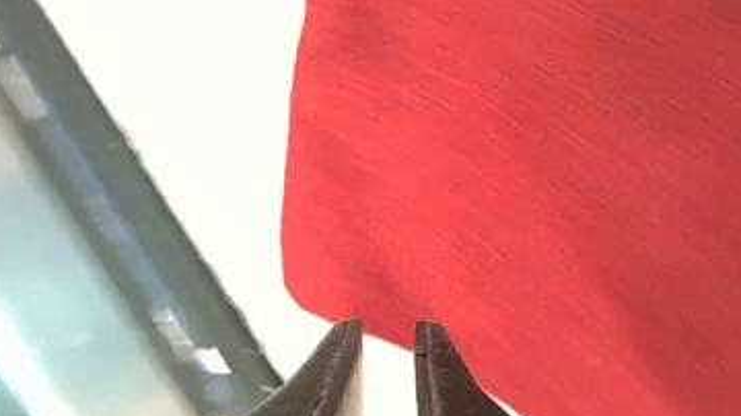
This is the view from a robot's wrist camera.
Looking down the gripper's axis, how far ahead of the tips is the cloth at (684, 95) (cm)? 4.8 centimeters.
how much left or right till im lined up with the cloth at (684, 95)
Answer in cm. Right: 6.1 centimeters.
